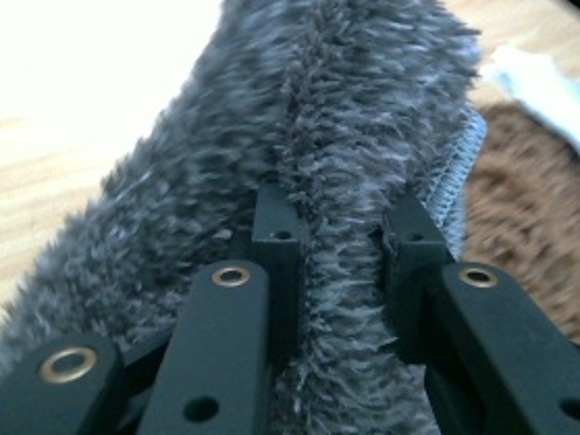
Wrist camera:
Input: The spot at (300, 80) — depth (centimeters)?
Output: Approx. 10.1 cm.
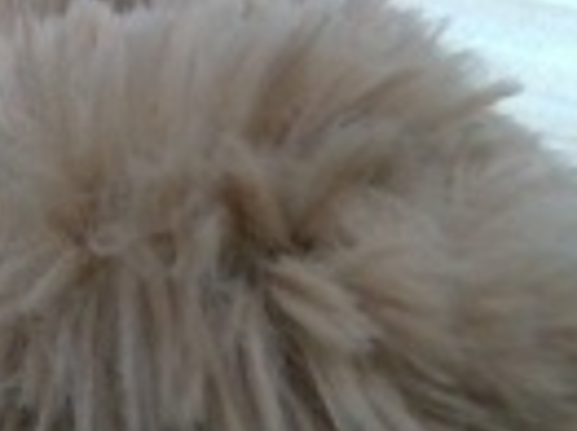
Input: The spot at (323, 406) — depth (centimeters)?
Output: Approx. 6.5 cm.
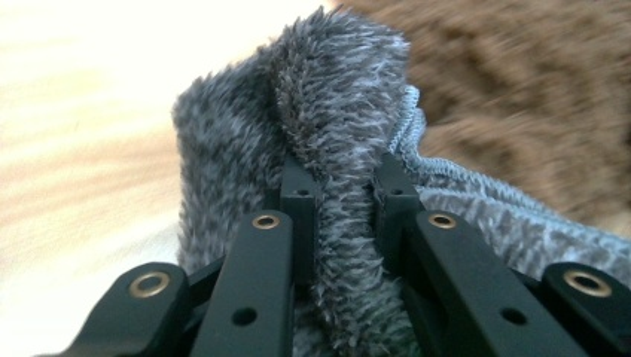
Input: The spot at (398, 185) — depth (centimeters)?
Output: Approx. 8.7 cm.
